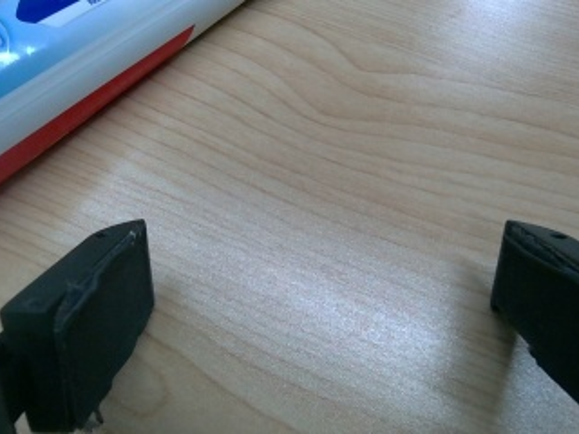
* **the surface at (x=460, y=357) depth from viewpoint:** 9.6 centimetres
* **nearest pick (the surface at (x=342, y=279), the surface at (x=22, y=339)):** the surface at (x=22, y=339)
* **distance between the surface at (x=460, y=357) and the surface at (x=236, y=364):** 5.5 centimetres
* **the surface at (x=55, y=214) range from camera:** 11.4 centimetres
* **the surface at (x=351, y=230) depth from viewpoint:** 11.1 centimetres
* **the surface at (x=351, y=342) depth:** 9.7 centimetres
